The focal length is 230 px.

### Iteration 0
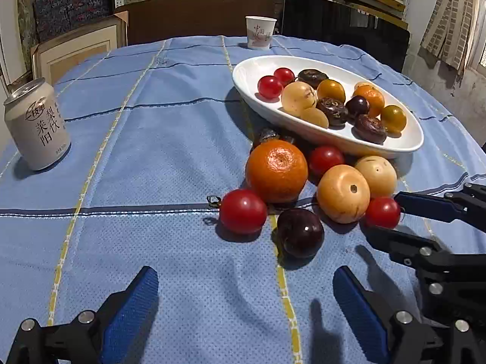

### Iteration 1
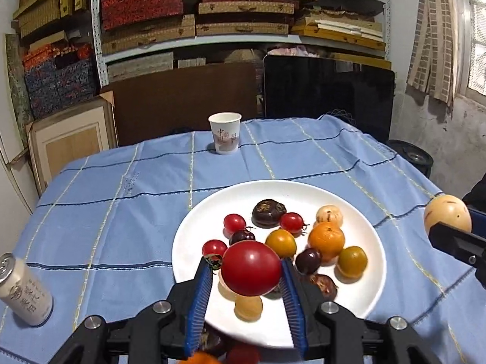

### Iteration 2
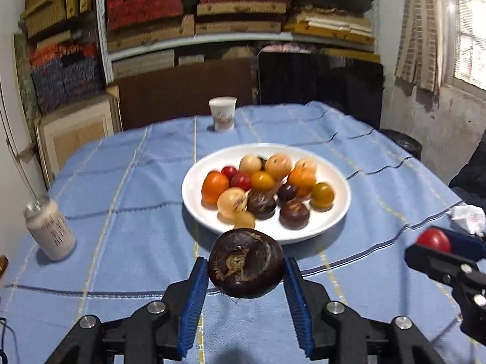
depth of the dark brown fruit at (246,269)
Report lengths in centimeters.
10.9 cm.

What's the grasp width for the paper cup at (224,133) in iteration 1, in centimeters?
6.0 cm.

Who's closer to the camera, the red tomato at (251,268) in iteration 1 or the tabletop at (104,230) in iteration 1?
The red tomato.

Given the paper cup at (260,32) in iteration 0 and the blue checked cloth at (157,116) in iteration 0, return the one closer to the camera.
The blue checked cloth.

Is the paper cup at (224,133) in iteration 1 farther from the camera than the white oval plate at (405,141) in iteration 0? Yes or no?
Yes.

